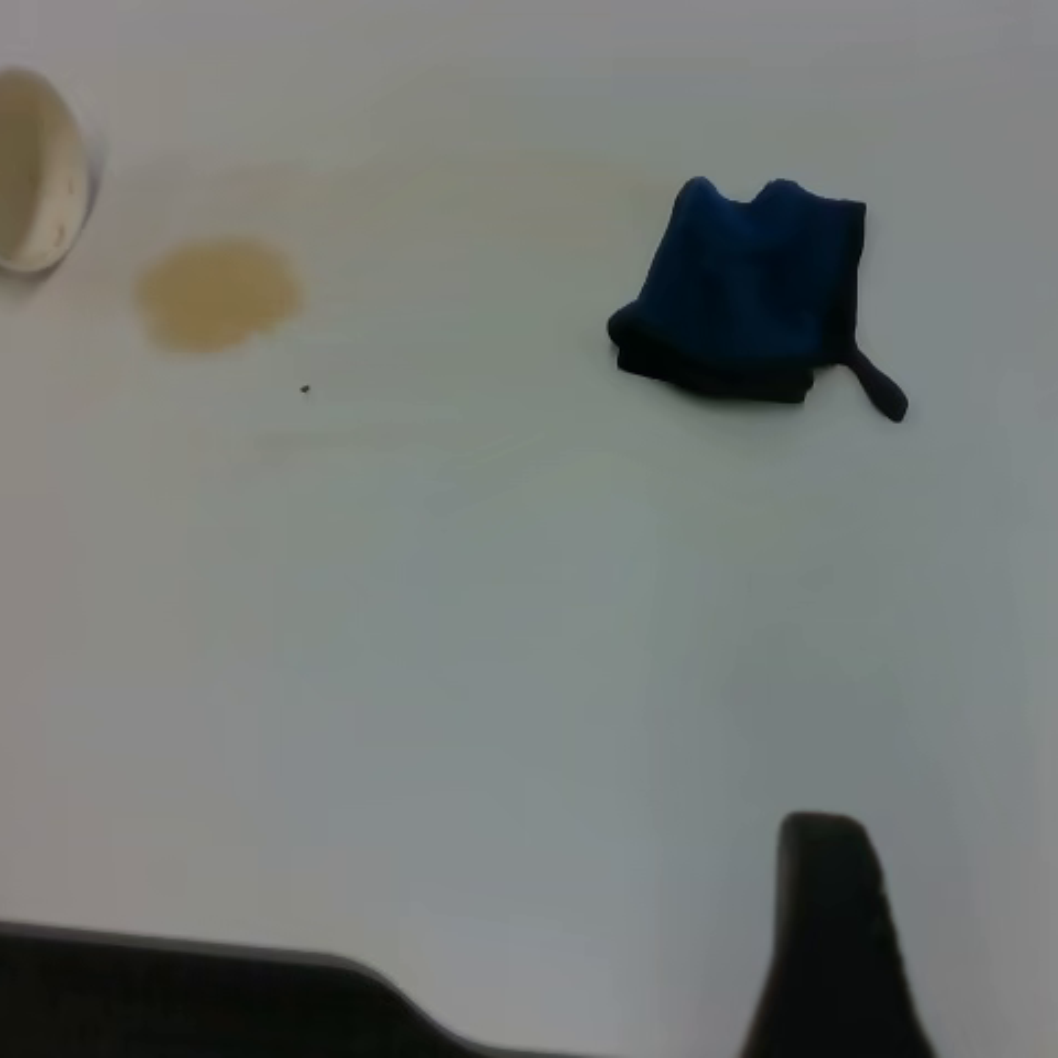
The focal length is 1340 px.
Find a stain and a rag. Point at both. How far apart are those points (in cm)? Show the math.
Stain: pixel (221, 289), depth ≈ 62.7 cm
Rag: pixel (748, 294), depth ≈ 60.8 cm
Gap across the image ≈ 24.3 cm
Depth gap = 62.7 - 60.8 = 1.9 cm
Straight-line distance = √(gap across the image² + depth gap²) = √(24.3² + 1.9²) = 24.4 cm
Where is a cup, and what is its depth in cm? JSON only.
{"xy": [5, 168], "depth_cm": 61.8}
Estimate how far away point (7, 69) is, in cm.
59.4
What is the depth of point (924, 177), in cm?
66.3
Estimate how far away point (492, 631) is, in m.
0.531
